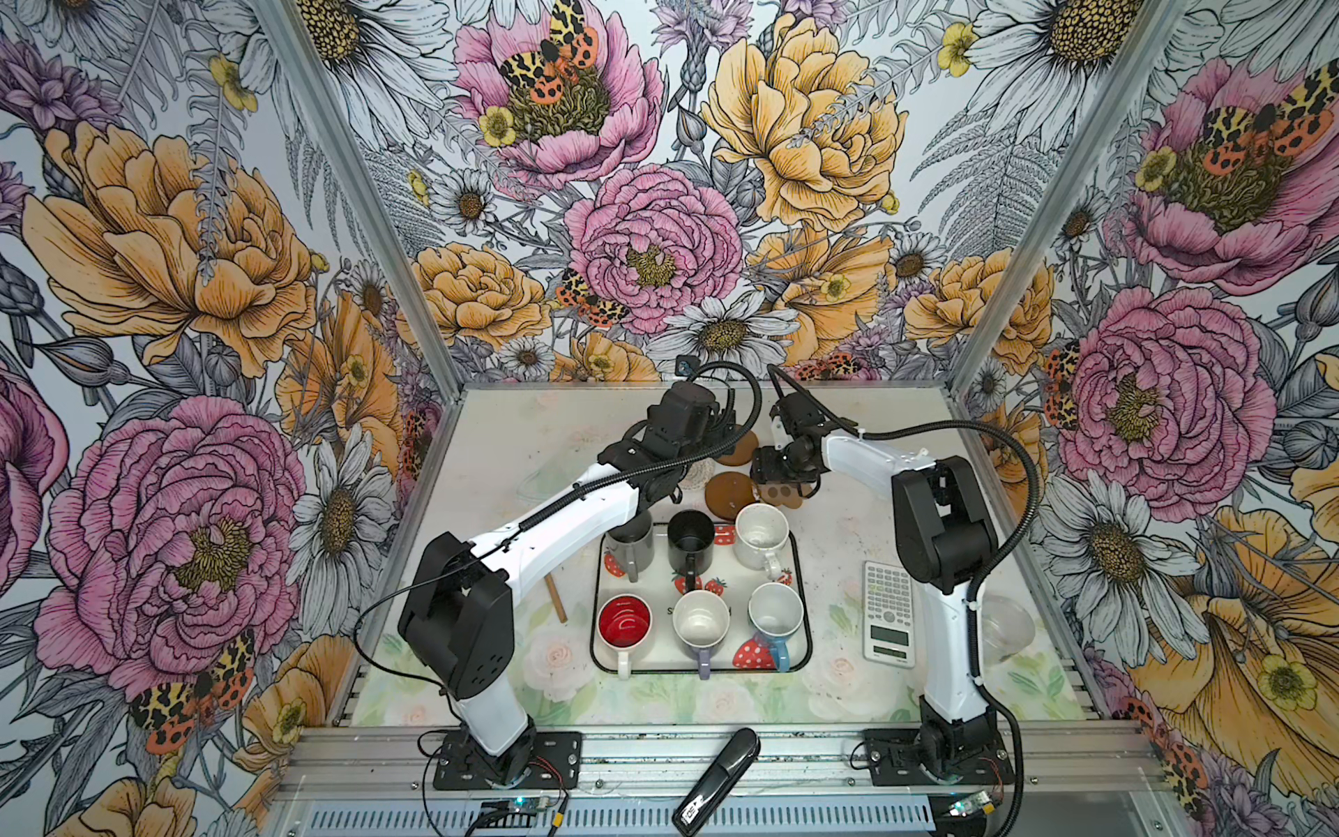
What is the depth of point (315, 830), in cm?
70.4
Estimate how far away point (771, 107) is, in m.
0.848
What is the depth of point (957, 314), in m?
1.146
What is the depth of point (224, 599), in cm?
65.1
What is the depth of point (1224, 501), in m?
0.665
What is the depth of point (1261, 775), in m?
0.624
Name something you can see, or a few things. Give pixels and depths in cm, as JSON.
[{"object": "black mug", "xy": [690, 533], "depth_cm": 93.1}, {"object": "white mug blue handle", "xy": [775, 609], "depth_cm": 87.2}, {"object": "red inside white mug", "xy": [624, 621], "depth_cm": 86.0}, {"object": "black stapler", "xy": [744, 748], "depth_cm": 70.7}, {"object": "white calculator", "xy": [889, 623], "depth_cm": 87.3}, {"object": "white mug purple handle", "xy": [700, 619], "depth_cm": 87.8}]
